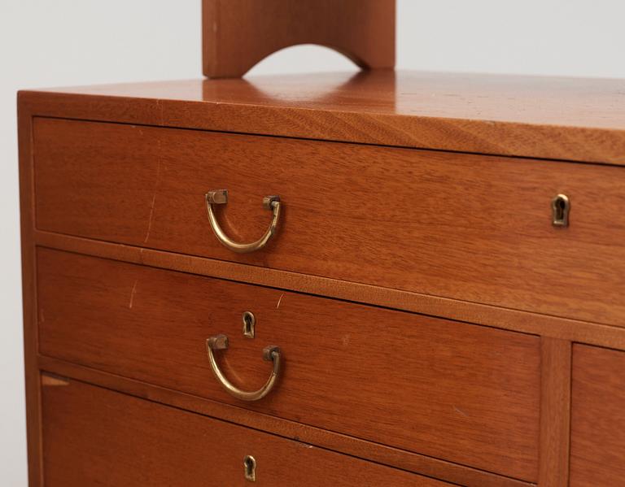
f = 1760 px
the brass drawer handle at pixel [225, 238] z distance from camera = 155 centimetres
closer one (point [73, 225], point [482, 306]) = Point [482, 306]
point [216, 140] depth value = 156 centimetres
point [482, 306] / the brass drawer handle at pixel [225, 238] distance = 26 centimetres
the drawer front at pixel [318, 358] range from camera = 152 centimetres
